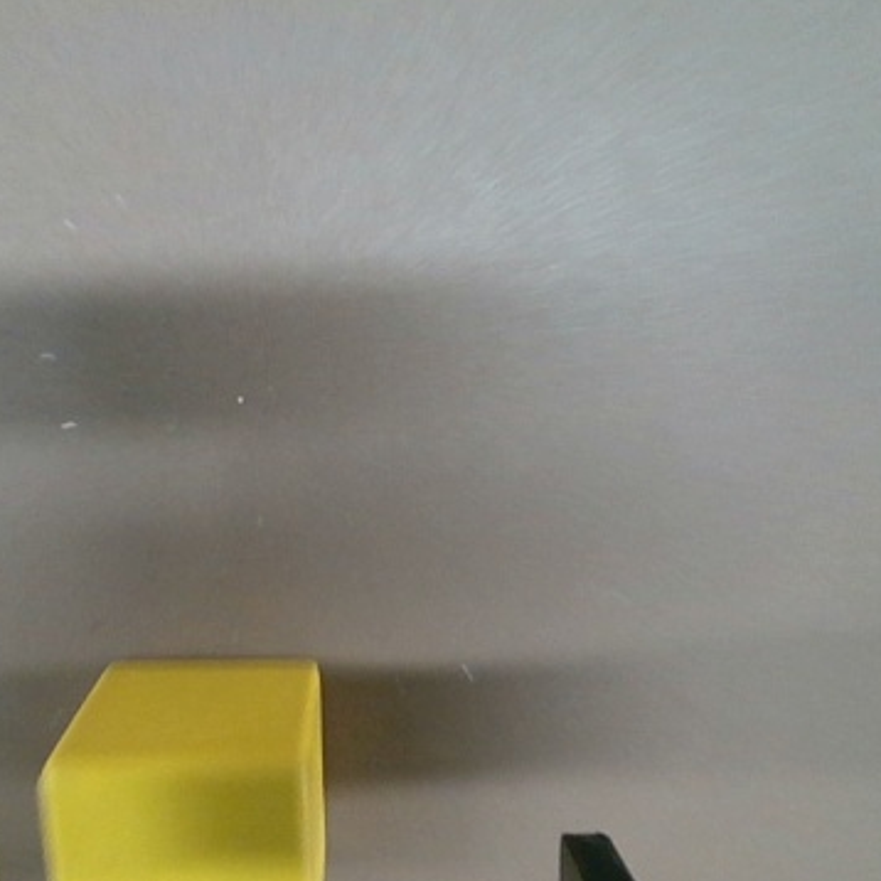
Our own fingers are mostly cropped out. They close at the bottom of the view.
How much distance separates the camera from the block near (185,830)?
Answer:
7.1 inches
which way to nudge the arm for the block near (185,830), left or right
Answer:
Left
